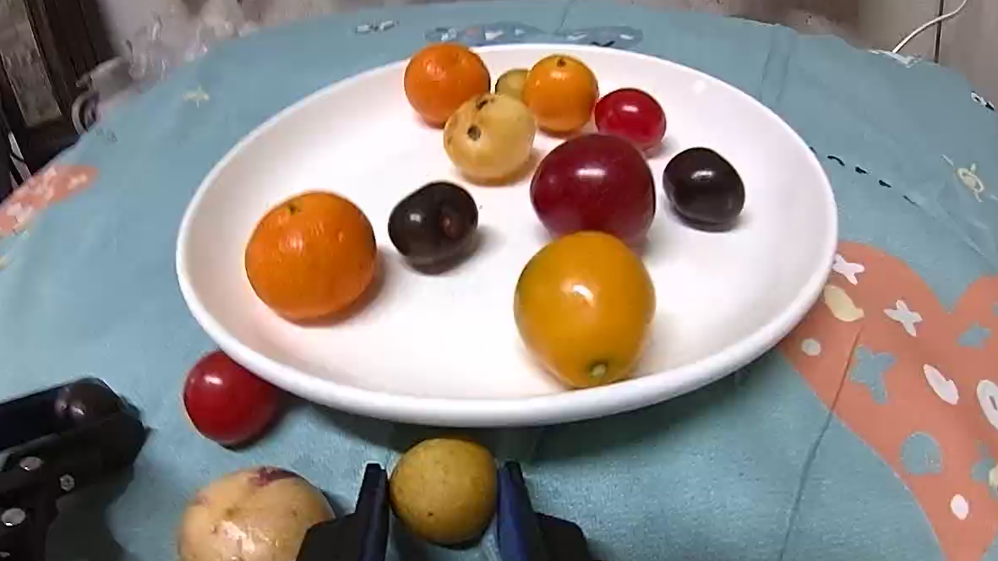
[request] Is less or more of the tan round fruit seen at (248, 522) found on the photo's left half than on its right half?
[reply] more
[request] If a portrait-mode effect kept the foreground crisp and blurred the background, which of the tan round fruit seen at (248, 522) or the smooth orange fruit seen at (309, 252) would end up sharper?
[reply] the tan round fruit
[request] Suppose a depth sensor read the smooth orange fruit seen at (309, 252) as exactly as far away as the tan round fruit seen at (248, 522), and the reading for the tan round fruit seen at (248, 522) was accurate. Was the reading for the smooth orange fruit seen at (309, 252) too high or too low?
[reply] too low
